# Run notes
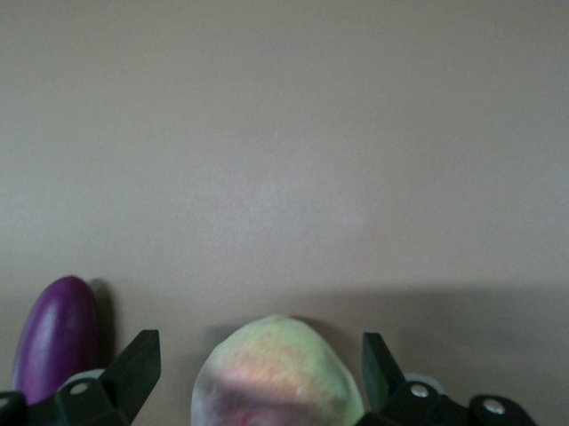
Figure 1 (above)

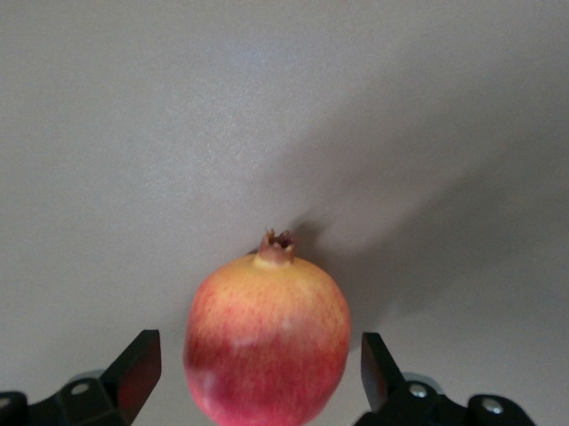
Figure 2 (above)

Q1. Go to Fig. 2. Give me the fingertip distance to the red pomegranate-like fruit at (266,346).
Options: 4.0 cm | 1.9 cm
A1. 4.0 cm

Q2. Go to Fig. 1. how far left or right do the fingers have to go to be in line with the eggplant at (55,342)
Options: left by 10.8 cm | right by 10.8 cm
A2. left by 10.8 cm

